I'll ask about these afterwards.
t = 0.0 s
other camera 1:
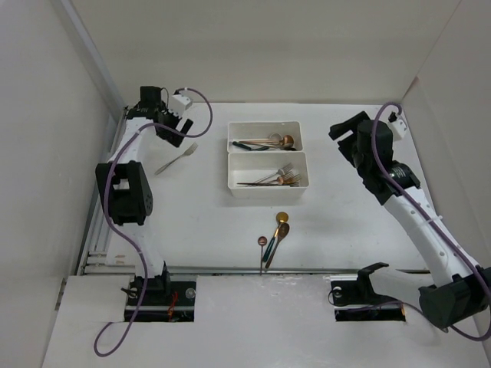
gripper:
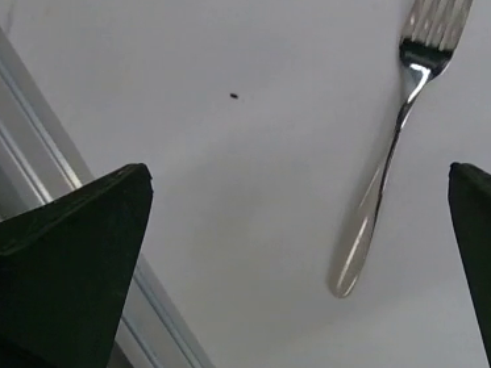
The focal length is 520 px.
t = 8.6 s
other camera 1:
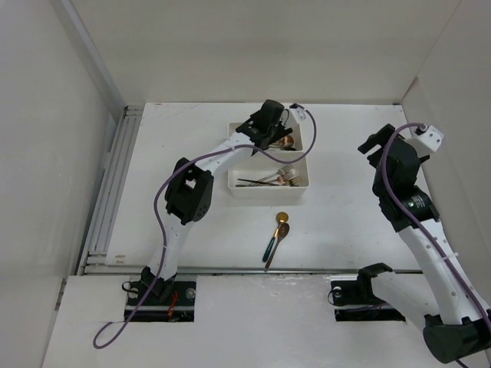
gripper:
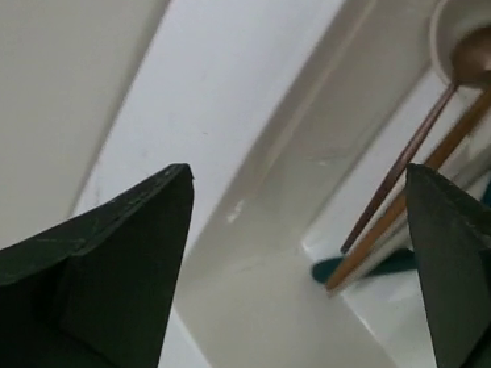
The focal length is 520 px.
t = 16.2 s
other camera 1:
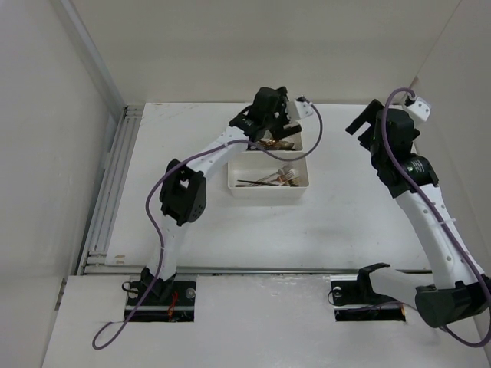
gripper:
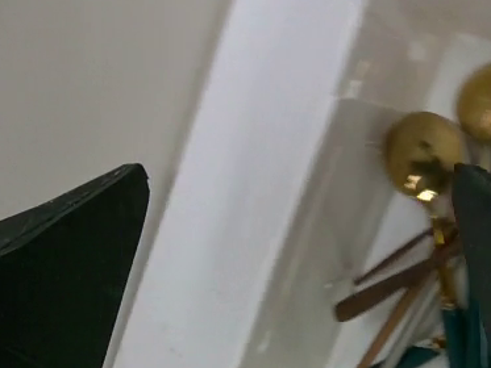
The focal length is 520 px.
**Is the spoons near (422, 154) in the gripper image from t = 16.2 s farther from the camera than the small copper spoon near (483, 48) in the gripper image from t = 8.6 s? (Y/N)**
Y

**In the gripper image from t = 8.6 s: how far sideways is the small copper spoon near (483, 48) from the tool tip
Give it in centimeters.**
7.3 centimeters right

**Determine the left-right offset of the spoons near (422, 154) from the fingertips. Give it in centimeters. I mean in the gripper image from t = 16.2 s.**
5.8 centimeters right

